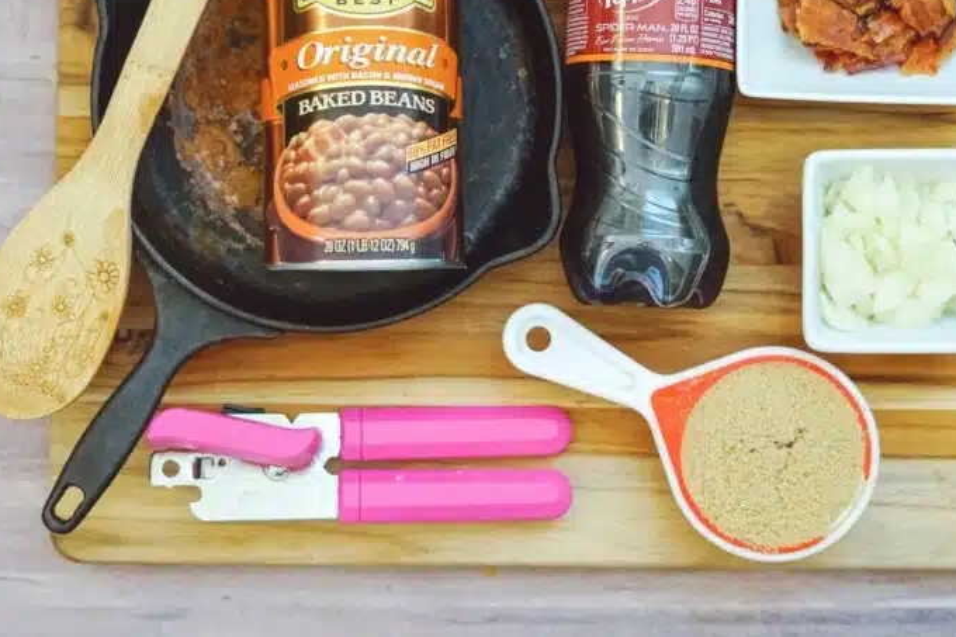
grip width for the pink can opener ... 51 millimeters
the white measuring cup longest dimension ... 183 millimeters
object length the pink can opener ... 190 millimeters
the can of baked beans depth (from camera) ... 791 millimeters
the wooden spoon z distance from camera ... 813 millimeters
